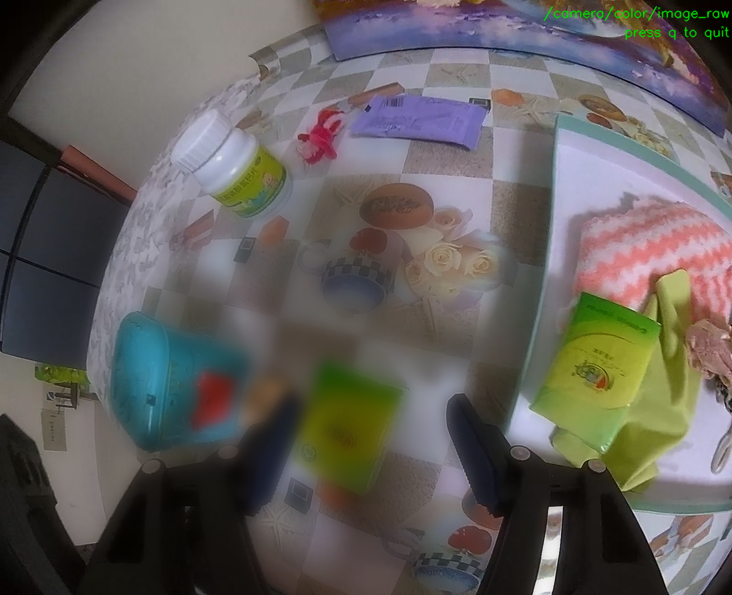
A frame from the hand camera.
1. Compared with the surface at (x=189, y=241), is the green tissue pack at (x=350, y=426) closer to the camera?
Yes
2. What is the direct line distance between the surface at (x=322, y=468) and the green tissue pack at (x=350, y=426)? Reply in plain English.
My estimate is 32 mm.
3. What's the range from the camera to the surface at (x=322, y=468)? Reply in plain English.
That's 139 mm.
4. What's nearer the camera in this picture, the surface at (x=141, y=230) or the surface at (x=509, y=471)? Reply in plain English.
The surface at (x=509, y=471) is closer.
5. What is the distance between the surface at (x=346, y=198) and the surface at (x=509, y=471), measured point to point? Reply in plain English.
They're about 202 mm apart.
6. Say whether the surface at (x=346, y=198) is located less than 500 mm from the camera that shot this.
Yes
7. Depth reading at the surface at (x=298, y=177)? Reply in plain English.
225 mm from the camera.
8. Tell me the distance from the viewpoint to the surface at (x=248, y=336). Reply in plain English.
I'd say 205 mm.
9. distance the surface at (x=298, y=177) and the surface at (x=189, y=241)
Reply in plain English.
It's about 157 mm.
